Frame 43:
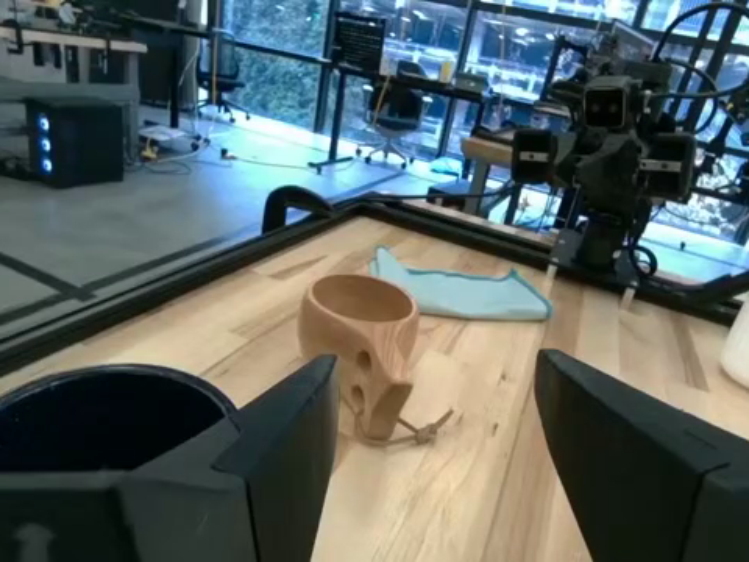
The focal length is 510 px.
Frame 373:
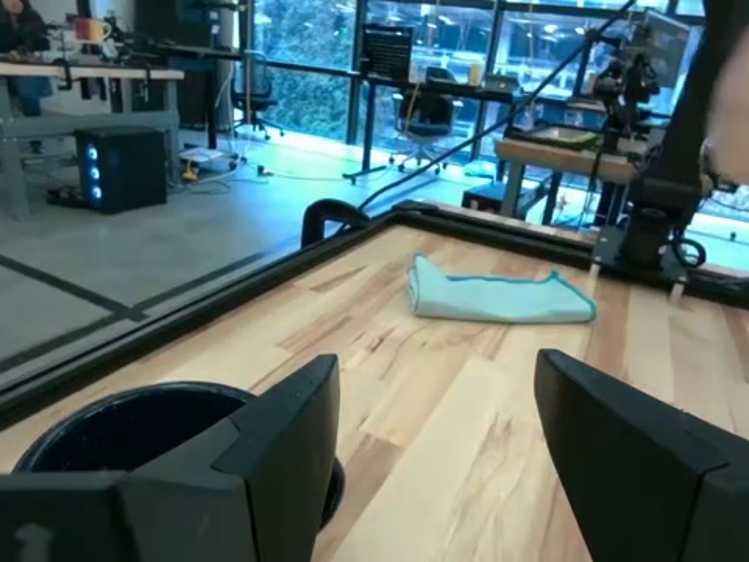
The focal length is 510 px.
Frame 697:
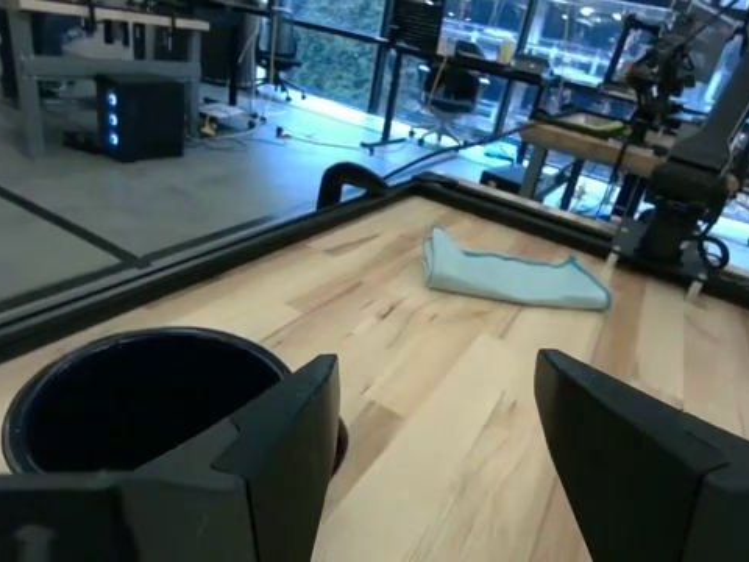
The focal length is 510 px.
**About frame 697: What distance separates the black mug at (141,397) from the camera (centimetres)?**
About 23.2 centimetres.

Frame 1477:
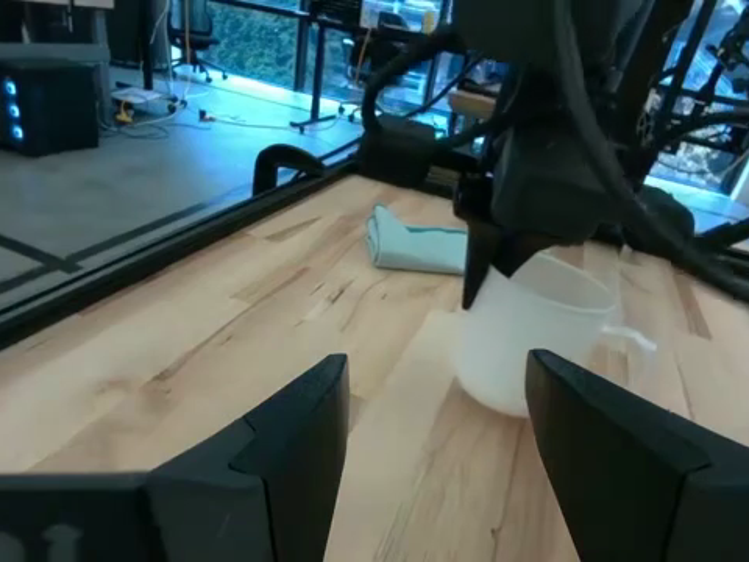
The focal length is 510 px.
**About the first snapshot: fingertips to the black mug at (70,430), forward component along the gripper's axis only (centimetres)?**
About 9.0 centimetres.

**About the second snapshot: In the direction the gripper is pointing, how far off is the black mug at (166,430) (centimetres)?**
About 10.6 centimetres.

